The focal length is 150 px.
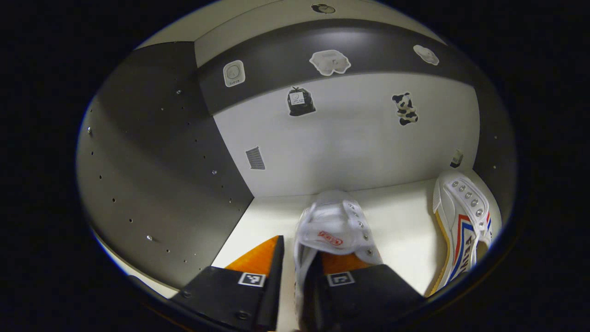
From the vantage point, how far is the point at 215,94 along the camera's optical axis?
176 mm

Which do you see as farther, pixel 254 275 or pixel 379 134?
pixel 379 134

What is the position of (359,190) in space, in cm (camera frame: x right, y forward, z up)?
(11.1, 23.3, -4.4)

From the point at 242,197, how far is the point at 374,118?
0.873 ft

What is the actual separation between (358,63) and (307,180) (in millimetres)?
210

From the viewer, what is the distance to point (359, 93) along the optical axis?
0.471 ft

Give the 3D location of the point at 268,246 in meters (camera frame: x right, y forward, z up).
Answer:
(-0.024, 0.113, -0.081)

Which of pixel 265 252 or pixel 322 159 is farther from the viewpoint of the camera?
pixel 322 159

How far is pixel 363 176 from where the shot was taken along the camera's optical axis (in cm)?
21.3

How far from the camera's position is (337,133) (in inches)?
7.18

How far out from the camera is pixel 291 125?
7.42 inches

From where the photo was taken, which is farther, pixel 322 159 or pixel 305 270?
pixel 322 159

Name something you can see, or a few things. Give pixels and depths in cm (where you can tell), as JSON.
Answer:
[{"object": "shelf", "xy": [401, 221], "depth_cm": 14.9}, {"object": "side wall", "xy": [156, 184]}, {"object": "back panel", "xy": [350, 138], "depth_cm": 18.2}]

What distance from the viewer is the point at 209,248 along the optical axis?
0.163 meters

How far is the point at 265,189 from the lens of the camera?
0.276 meters

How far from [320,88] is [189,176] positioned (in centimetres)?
21.2

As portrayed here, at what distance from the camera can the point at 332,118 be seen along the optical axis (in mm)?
171

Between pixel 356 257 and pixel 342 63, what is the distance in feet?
0.710
